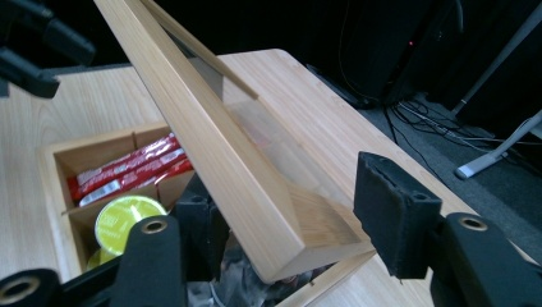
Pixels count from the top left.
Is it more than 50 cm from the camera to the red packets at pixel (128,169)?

Nope.

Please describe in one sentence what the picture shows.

A black robotic gripper is holding the wooden-framed lid with a clear panel of a compartmented wooden box containing red packets and a round item with a yellow-green top.

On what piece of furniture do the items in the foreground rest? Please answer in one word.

Table

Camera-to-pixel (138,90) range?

About 44.0 cm.

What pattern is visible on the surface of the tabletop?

Light wood grain

